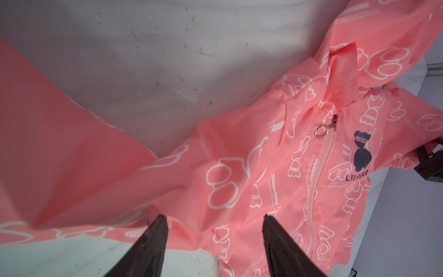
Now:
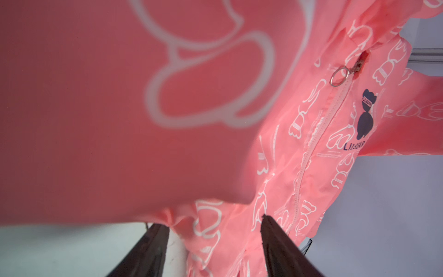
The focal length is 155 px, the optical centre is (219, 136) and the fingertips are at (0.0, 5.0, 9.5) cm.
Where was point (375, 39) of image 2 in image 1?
[339, 107]
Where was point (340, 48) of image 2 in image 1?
[314, 116]
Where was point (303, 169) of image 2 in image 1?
[312, 198]
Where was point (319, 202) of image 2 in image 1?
[336, 227]
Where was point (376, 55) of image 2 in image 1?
[355, 108]
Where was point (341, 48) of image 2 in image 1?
[315, 115]
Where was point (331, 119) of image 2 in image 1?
[326, 159]
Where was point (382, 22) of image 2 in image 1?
[338, 98]
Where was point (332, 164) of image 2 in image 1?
[339, 193]
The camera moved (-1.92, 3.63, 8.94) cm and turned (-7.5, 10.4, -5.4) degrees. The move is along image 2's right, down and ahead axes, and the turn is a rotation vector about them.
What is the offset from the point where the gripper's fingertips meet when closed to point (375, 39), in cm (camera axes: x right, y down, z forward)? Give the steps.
Match in image 1: (339, 107)
Lens distortion: small
Without the rotation = (339, 107) rotated by (7.5, -10.4, 5.4) degrees = (304, 99)
Disparity in x = 304 - 375 = -71 px
Pixels from centre = 304 - 219 = 85 px
Depth = (focal length × move right - pixels from centre × move ahead) / disparity = (155 × (-1.92) - 85 × 8.94) / (-71) = (-297.6 - 759.9) / (-71) = -1057.5 / (-71) = 14.9 cm
Right of the camera ≈ 15.1 cm
Down from the camera ≈ -8.7 cm
From the fingertips = (right, down, depth) - fingertips = (15.1, -8.7, 14.9) - (0.0, 5.0, 9.5) = (15.1, -13.7, 5.4) cm
Is that point where the fingertips would close? no
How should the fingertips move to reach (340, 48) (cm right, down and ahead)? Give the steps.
Match in image 1: (314, 116)
Lens distortion: small
Without the rotation = (314, 116) rotated by (7.5, -10.4, 5.4) degrees = (283, 105)
Disparity in x = 283 - 340 = -57 px
Pixels from centre = 283 - 219 = 64 px
Depth = (focal length × move right - pixels from centre × move ahead) / disparity = (155 × (-1.92) - 64 × 8.94) / (-57) = (-297.6 - 572.16) / (-57) = -869.76 / (-57) = 15.3 cm
Right of the camera ≈ 12.0 cm
Down from the camera ≈ -8.2 cm
From the fingertips = (right, down, depth) - fingertips = (12.0, -8.2, 15.3) - (0.0, 5.0, 9.5) = (12.0, -13.2, 5.8) cm
Is that point where the fingertips would close? no
